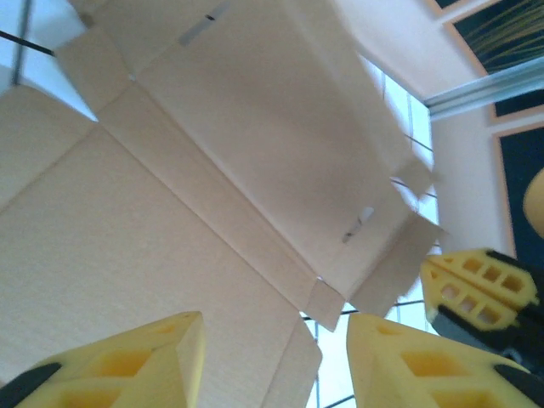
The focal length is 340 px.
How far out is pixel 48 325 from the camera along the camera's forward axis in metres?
0.210

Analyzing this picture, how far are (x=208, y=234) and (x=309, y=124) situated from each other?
0.195 meters

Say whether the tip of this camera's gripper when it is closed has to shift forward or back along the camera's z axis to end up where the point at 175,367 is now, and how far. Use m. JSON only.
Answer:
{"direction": "back", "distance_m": 0.026}

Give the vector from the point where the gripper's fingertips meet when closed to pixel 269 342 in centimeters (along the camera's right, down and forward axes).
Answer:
(-0.2, 10.1, 23.8)

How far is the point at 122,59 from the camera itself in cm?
26.7

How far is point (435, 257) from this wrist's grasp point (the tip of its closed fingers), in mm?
171

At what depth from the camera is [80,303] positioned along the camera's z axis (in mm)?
224

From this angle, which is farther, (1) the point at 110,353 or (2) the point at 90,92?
(2) the point at 90,92

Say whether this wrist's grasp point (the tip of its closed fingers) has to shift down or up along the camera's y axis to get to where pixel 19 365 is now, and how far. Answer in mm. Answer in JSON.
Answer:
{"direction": "down", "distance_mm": 61}

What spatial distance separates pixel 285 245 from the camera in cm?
36.5

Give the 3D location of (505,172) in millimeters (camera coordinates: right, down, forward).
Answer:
(471, -68, 667)

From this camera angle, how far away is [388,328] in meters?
0.080

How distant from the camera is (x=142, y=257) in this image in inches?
10.10

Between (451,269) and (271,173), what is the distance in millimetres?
206

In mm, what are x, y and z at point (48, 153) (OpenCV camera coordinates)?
(-148, -35, 222)

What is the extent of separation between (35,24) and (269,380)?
13.69 inches

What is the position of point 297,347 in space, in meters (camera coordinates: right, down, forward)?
(0.028, 0.151, 0.357)

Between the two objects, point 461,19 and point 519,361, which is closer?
point 519,361

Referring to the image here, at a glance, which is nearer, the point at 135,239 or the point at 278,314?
the point at 135,239

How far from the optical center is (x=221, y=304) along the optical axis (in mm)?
300

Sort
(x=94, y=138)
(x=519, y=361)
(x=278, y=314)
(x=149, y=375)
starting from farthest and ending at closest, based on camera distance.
(x=278, y=314), (x=94, y=138), (x=519, y=361), (x=149, y=375)

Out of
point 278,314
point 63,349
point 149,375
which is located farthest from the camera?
point 278,314

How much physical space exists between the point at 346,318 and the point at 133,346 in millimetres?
392

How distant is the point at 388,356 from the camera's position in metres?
0.067

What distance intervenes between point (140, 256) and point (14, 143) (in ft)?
0.362

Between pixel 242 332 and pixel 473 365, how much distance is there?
0.270m

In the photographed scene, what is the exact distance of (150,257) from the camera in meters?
0.261
